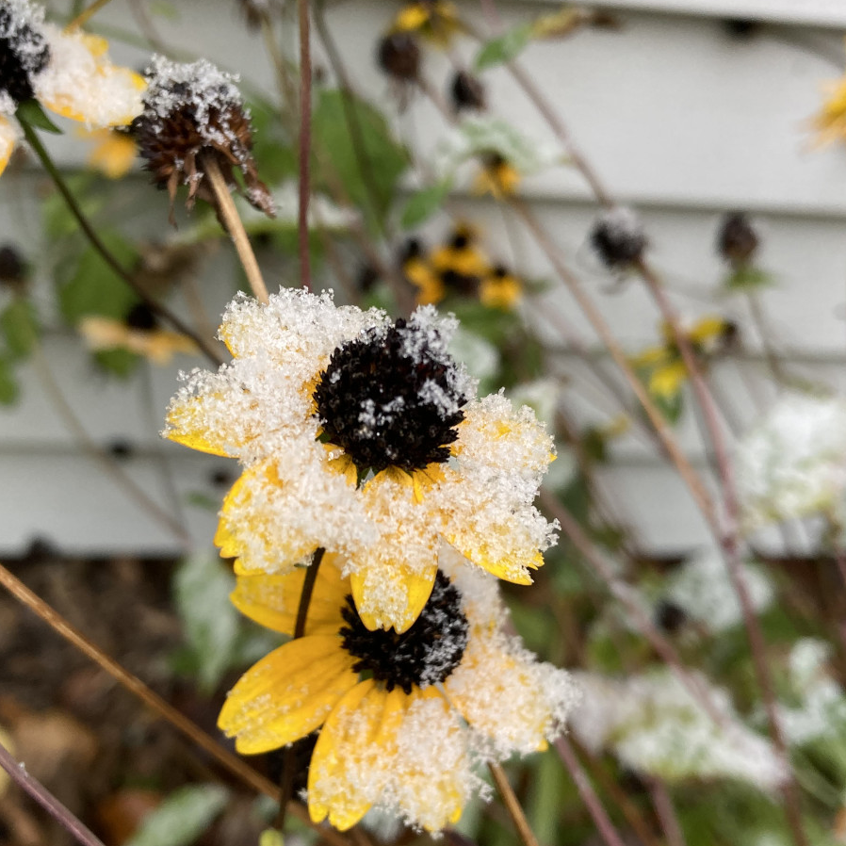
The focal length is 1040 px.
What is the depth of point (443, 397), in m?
0.10
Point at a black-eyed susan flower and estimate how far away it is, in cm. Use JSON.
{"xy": [363, 449], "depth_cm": 10.6}
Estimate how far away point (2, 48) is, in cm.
13.2
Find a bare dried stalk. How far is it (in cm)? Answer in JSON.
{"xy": [170, 710], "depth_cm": 14.3}
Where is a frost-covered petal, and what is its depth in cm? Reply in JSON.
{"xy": [396, 554], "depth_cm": 10.5}
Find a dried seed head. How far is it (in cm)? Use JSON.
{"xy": [196, 131], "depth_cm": 12.6}
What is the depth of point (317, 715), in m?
0.13
